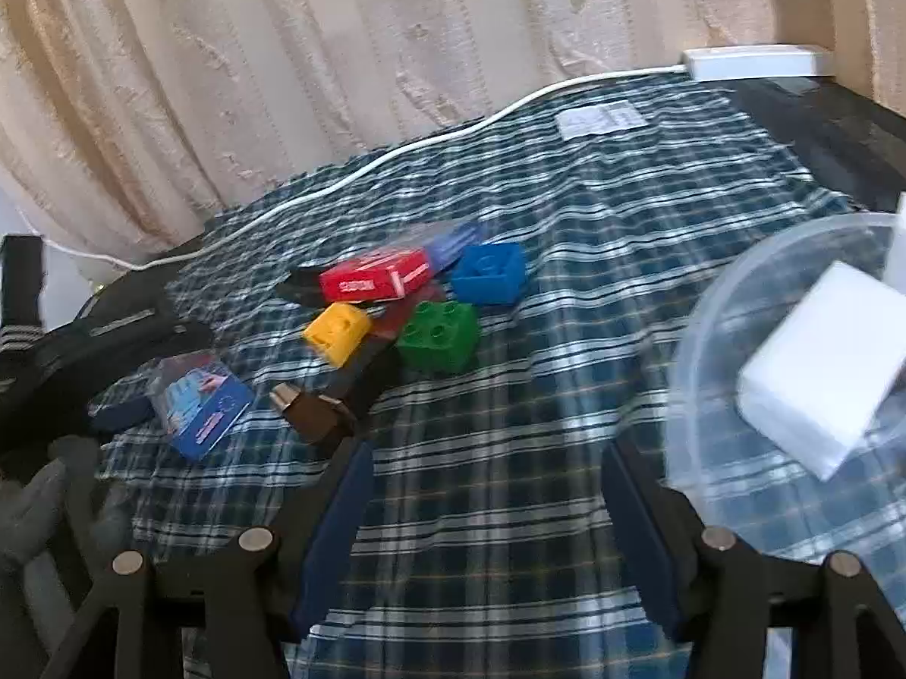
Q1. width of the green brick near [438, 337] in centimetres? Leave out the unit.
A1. 3.8

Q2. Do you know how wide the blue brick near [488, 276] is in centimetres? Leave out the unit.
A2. 4.0

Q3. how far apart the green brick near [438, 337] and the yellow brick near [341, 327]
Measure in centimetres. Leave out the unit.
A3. 6.6

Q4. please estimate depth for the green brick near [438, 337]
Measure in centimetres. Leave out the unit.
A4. 22.2

